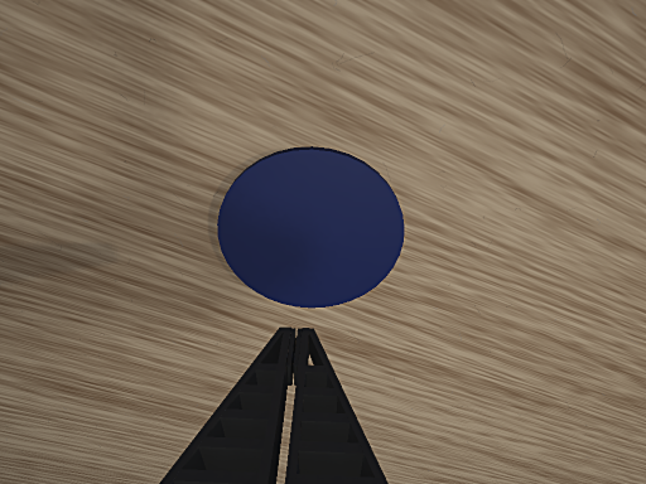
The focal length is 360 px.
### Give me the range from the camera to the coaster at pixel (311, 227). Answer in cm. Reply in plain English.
Approximately 17.9 cm.

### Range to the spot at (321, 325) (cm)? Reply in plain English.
Close to 22.2 cm.

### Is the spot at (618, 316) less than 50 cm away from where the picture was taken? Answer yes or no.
Yes

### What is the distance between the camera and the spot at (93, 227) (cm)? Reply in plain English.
Depth: 18.3 cm.

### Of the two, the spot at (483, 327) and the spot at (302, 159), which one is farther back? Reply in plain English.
the spot at (483, 327)

